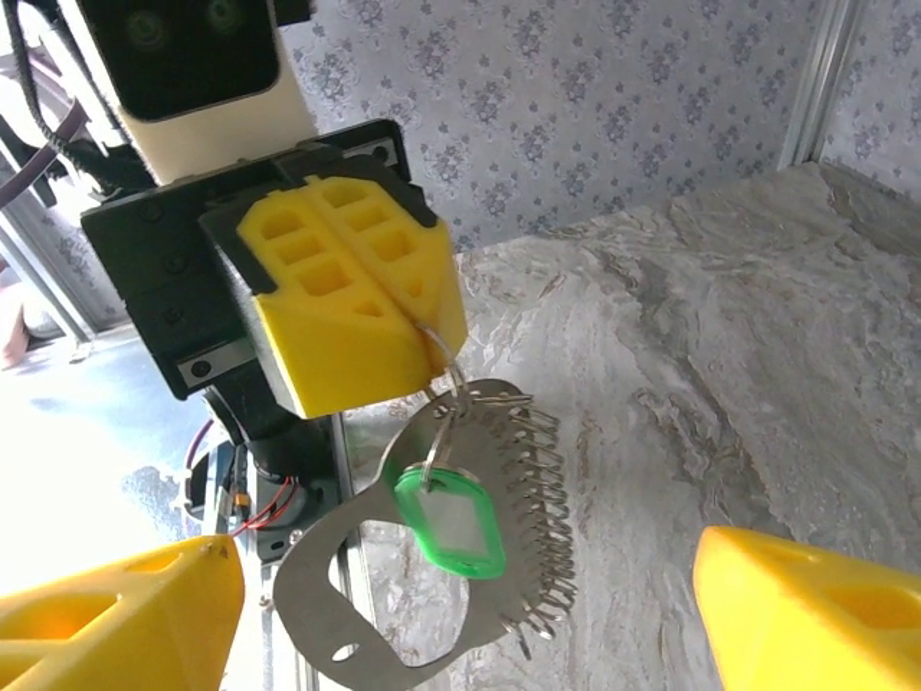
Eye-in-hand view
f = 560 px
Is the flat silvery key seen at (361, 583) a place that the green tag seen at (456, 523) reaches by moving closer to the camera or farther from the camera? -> Farther
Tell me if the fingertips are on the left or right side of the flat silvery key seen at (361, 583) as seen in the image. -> Right
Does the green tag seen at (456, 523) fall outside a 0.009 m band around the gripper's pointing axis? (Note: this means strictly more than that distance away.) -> Yep
